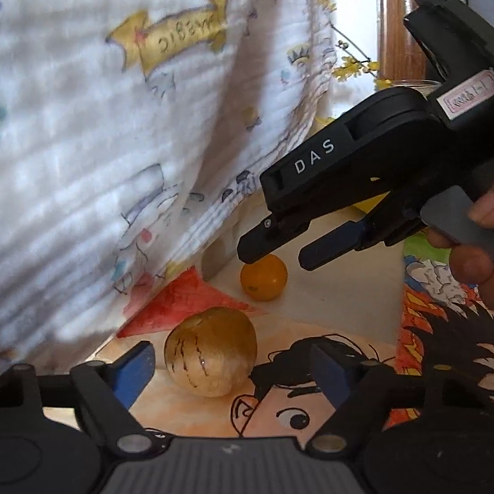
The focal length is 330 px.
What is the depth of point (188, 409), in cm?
16.4
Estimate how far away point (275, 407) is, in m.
0.166
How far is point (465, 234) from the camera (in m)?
0.124
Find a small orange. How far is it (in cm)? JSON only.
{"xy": [262, 279], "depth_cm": 23.0}
